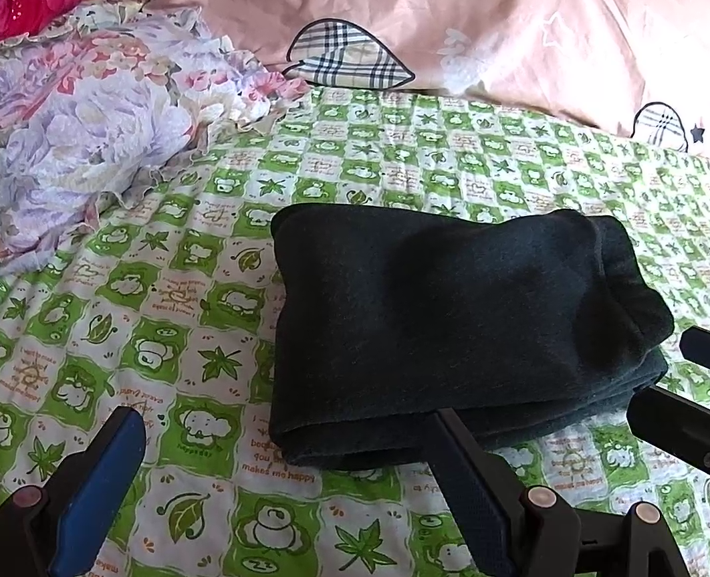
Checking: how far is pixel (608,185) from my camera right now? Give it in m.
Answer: 0.469 meters
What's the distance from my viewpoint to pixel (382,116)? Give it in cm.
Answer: 49.7 centimeters
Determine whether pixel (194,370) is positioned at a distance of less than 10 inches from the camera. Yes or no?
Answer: yes
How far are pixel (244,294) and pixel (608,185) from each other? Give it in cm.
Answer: 48.7 centimeters
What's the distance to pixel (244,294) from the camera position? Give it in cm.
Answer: 27.2 centimeters
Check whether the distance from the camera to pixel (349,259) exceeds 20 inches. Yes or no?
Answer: no
